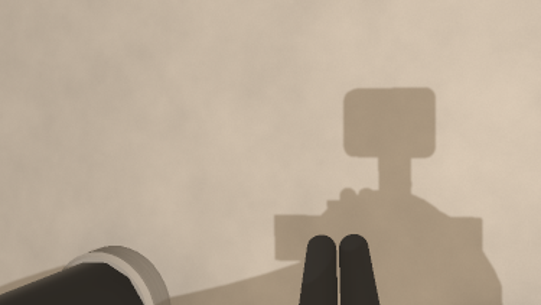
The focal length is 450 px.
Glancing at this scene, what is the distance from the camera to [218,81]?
31.1cm

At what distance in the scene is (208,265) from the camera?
324mm

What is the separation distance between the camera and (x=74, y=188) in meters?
0.366

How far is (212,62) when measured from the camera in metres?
0.311

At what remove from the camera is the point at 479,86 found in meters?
0.243

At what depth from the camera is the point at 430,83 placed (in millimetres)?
254

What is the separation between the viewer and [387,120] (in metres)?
0.266
